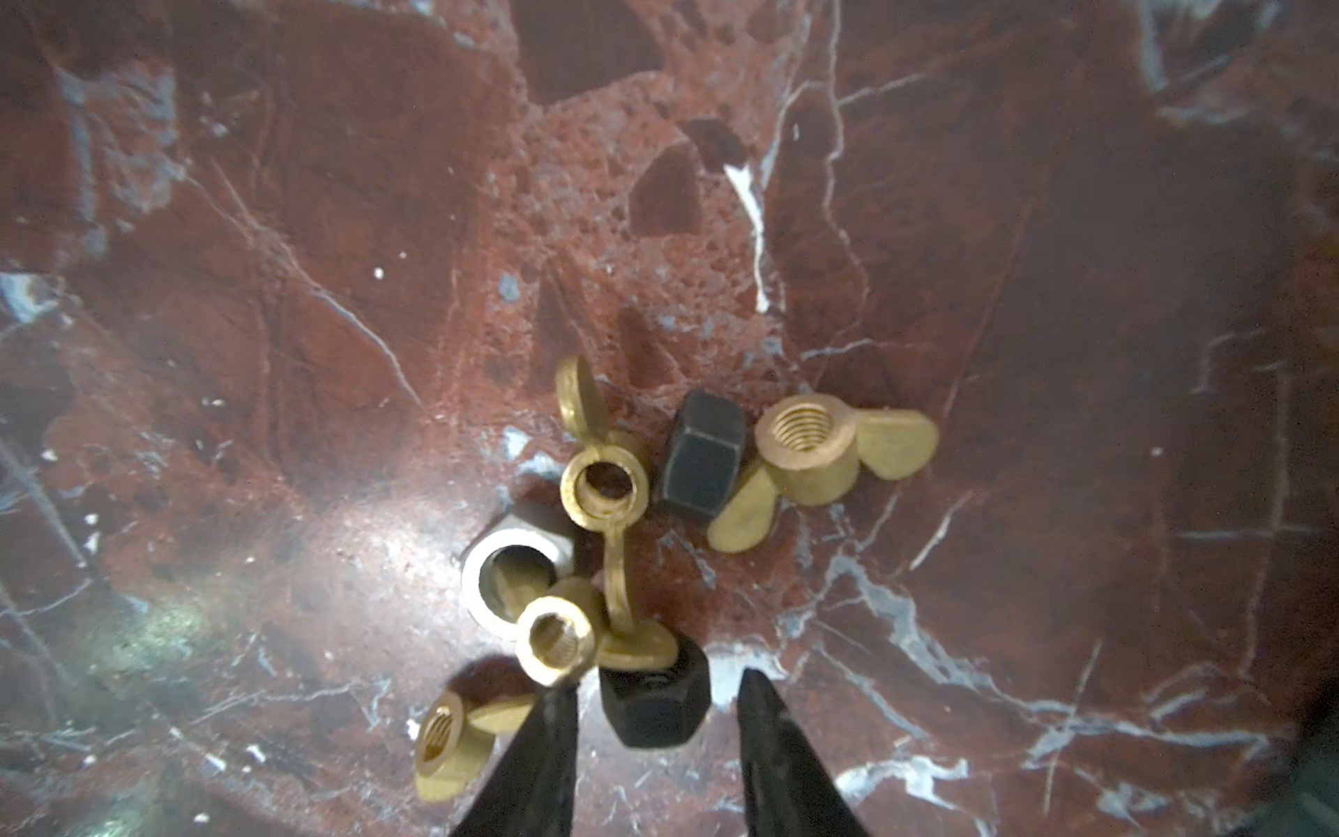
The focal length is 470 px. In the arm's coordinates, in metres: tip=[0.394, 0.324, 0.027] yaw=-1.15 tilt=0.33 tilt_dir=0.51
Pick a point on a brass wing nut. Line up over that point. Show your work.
Brass wing nut: at (557, 642)
Where the gripper would land: (659, 688)
Gap right in the image ≈ -0.019 m
Gap up in the image ≈ 0.012 m
Image right, in the arm's axes = (cos(yaw), sin(yaw)) = (cos(-1.15), sin(-1.15)) = (0.408, -0.913)
Image up, in the arm's axes = (-sin(yaw), cos(yaw)) = (0.913, 0.408)
Move = gap right × image right + gap up × image up = -0.019 × (0.408, -0.913) + 0.012 × (0.913, 0.408) = (0.003, 0.022) m
Goal = tip + move = (0.394, 0.324) + (0.003, 0.022) = (0.397, 0.346) m
Length of the move = √(0.003² + 0.022²) = 0.022 m
Already lined up (within 0.02 m)? 0.022 ≥ 0.02, so no
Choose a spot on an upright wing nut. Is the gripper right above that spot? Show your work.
Upright wing nut: at (606, 486)
Where the gripper would land: (659, 688)
Gap right in the image ≈ -0.012 m
Gap up in the image ≈ 0.035 m
Image right, in the arm's axes = (cos(yaw), sin(yaw)) = (cos(-1.15), sin(-1.15)) = (0.408, -0.913)
Image up, in the arm's axes = (-sin(yaw), cos(yaw)) = (0.913, 0.408)
Move = gap right × image right + gap up × image up = -0.012 × (0.408, -0.913) + 0.035 × (0.913, 0.408) = (0.027, 0.025) m
Goal = tip + move = (0.394, 0.324) + (0.027, 0.025) = (0.421, 0.349) m
Length of the move = √(0.027² + 0.025²) = 0.037 m
Lined up (within 0.02 m)? 0.037 ≥ 0.02, so no
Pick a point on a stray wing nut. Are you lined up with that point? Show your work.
Stray wing nut: at (449, 745)
Where the gripper would land: (659, 688)
Gap right in the image ≈ -0.045 m
Gap up in the image ≈ -0.016 m
Image right, in the arm's axes = (cos(yaw), sin(yaw)) = (cos(-1.15), sin(-1.15)) = (0.408, -0.913)
Image up, in the arm's axes = (-sin(yaw), cos(yaw)) = (0.913, 0.408)
Move = gap right × image right + gap up × image up = -0.045 × (0.408, -0.913) + (-0.016) × (0.913, 0.408) = (-0.033, 0.035) m
Goal = tip + move = (0.394, 0.324) + (-0.033, 0.035) = (0.361, 0.359) m
Length of the move = √((-0.033)² + 0.035²) = 0.048 m
Lined up (within 0.02 m)? 0.048 ≥ 0.02, so no
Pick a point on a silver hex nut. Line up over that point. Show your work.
Silver hex nut: at (500, 573)
Where the gripper would land: (659, 688)
Gap right in the image ≈ -0.033 m
Gap up in the image ≈ 0.020 m
Image right, in the arm's axes = (cos(yaw), sin(yaw)) = (cos(-1.15), sin(-1.15)) = (0.408, -0.913)
Image up, in the arm's axes = (-sin(yaw), cos(yaw)) = (0.913, 0.408)
Move = gap right × image right + gap up × image up = -0.033 × (0.408, -0.913) + 0.020 × (0.913, 0.408) = (0.005, 0.038) m
Goal = tip + move = (0.394, 0.324) + (0.005, 0.038) = (0.399, 0.362) m
Length of the move = √(0.005² + 0.038²) = 0.038 m
Already lined up (within 0.02 m)? 0.038 ≥ 0.02, so no
